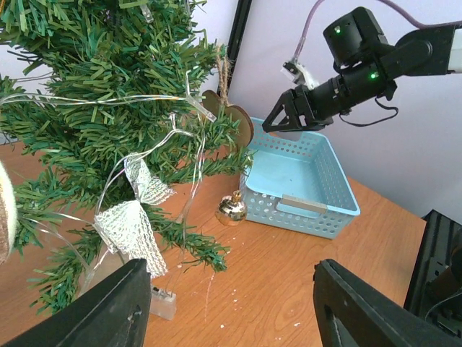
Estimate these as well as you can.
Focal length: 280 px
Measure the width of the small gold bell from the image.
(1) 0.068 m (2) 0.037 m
(2) 0.037 m
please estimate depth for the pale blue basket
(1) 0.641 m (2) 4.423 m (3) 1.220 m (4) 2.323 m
(1) 0.641 m
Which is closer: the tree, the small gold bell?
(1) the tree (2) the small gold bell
(1) the tree
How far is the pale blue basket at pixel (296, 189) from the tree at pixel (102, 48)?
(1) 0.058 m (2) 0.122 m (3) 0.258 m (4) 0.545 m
(4) 0.545 m
